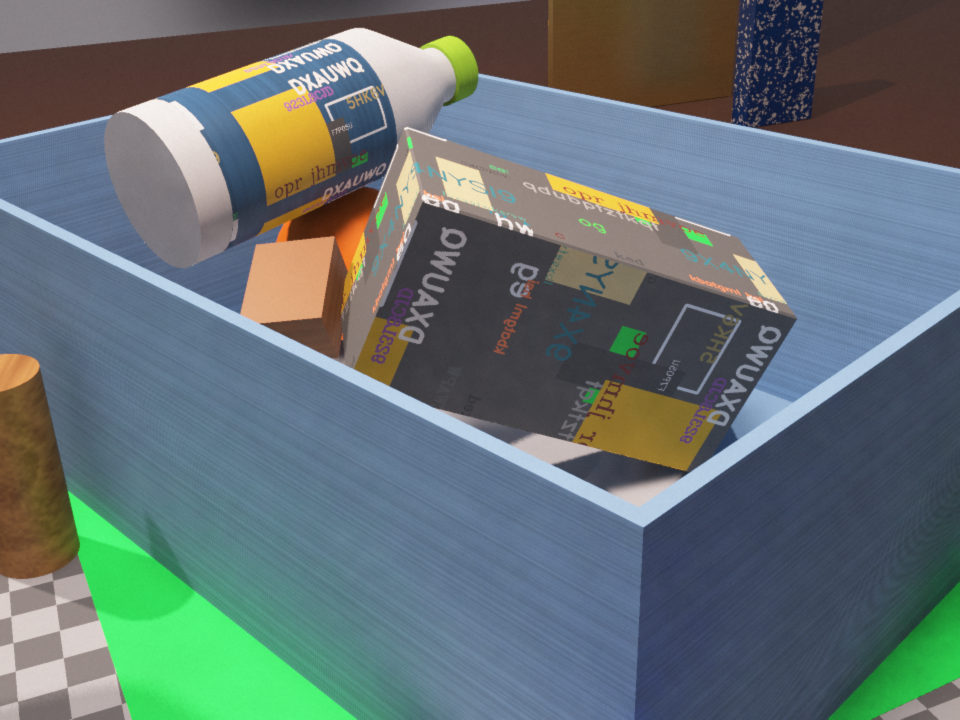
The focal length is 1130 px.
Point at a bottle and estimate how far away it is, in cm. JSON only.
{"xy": [275, 138], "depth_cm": 44.3}
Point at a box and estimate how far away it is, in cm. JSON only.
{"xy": [556, 307], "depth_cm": 37.4}
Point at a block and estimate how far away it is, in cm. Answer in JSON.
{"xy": [299, 292], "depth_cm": 40.2}
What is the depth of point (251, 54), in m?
4.244
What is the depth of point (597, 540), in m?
0.233
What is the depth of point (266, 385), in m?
0.311
